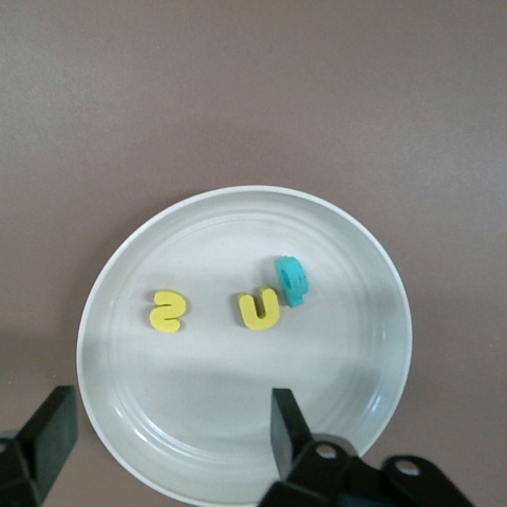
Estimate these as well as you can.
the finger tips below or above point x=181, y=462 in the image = above
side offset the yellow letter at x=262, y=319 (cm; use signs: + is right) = +4.8
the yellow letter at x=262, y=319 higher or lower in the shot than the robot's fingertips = higher
